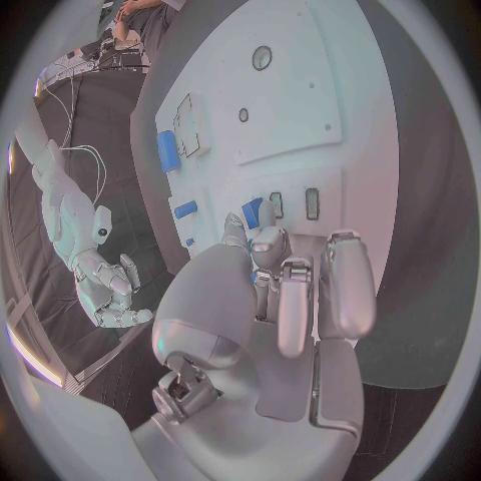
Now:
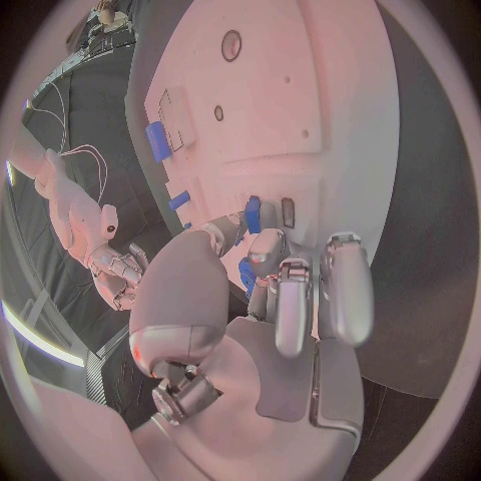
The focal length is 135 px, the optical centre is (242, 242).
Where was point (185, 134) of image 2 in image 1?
[202, 139]
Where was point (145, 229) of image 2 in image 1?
[137, 255]
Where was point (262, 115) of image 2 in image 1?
[288, 114]
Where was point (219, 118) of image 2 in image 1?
[244, 120]
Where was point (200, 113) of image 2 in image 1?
[221, 117]
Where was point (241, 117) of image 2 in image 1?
[266, 117]
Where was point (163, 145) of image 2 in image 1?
[173, 154]
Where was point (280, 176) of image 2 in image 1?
[303, 169]
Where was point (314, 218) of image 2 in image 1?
[337, 206]
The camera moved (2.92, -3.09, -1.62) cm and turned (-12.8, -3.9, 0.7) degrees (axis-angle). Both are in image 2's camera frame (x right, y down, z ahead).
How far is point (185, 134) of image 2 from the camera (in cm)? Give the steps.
Match in image 1: (202, 139)
Lens distortion: too large to triangulate
Estimated depth ≈ 14.7 cm
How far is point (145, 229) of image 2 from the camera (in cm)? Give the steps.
Match in image 1: (137, 255)
Lens distortion: too large to triangulate
Estimated depth ≈ 100.7 cm
